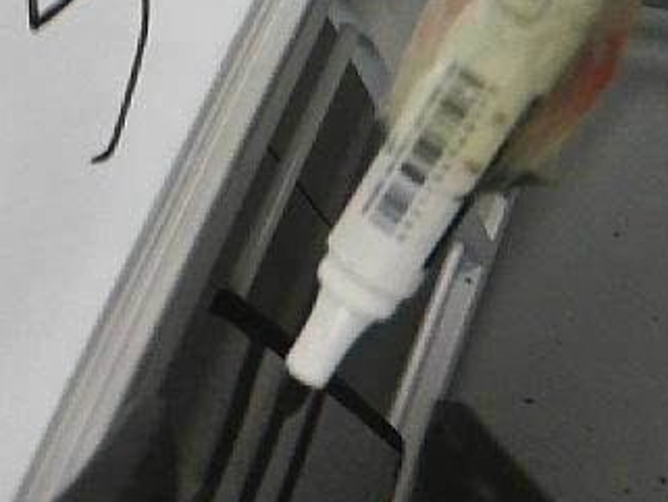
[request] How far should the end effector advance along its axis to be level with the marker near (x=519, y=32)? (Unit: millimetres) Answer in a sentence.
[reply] To be level with the marker near (x=519, y=32), the gripper must still advance 28 mm.
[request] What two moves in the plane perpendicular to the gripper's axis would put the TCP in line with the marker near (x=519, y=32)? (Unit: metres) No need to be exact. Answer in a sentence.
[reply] To line the gripper up with the marker near (x=519, y=32) in its own frame, it should move 0.03 m right and 0.04 m up.
